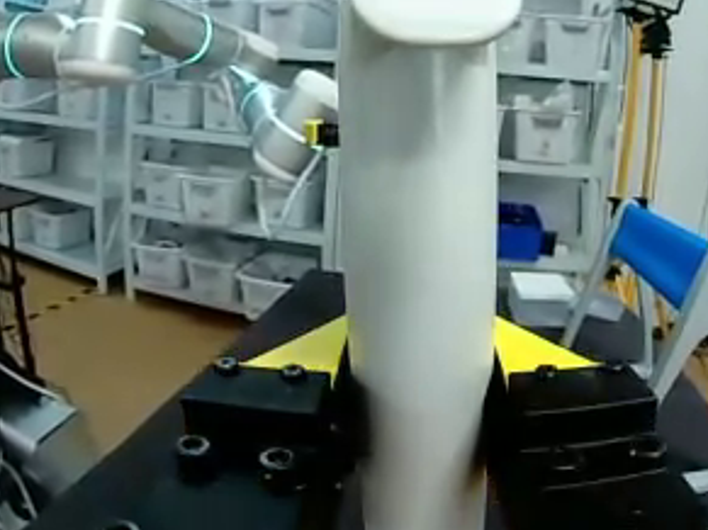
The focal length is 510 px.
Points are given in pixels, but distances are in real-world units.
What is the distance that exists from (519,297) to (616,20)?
161.2 cm

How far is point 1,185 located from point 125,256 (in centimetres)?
128.5

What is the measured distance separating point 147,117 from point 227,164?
21.14 inches

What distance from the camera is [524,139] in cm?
199.4

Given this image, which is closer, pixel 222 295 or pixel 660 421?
pixel 660 421

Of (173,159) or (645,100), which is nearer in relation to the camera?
(645,100)

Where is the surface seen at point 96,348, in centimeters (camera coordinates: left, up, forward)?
(117.1, -44.2, 212.8)

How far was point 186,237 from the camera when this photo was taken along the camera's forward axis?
9.194 ft

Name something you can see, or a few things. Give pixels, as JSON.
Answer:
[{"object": "pipette", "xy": [419, 297]}]

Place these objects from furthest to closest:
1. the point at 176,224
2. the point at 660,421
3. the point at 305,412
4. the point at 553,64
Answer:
the point at 176,224 > the point at 553,64 > the point at 660,421 > the point at 305,412

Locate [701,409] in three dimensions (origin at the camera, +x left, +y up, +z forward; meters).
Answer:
(-0.450, -0.229, 0.565)

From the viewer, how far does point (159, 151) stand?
9.661 feet

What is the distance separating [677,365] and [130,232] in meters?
2.701

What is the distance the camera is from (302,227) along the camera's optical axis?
2.440 meters

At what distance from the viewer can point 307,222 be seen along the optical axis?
246.3cm

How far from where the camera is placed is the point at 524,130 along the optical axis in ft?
6.484

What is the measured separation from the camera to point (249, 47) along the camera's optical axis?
3.242ft

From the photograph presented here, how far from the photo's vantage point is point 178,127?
241.4cm
